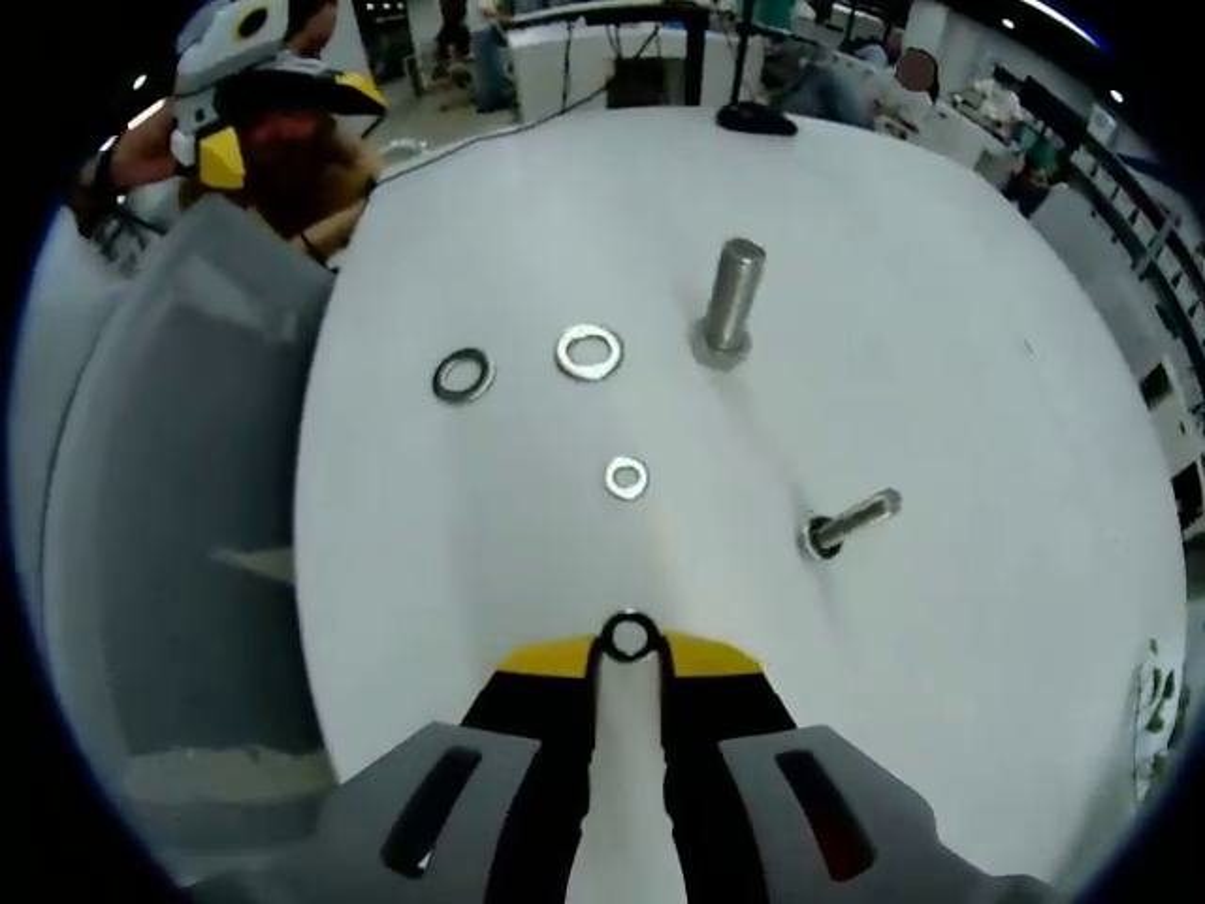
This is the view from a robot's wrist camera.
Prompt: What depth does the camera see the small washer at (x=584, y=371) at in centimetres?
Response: About 19.4 cm

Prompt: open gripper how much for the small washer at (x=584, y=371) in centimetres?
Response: About 3.4 cm

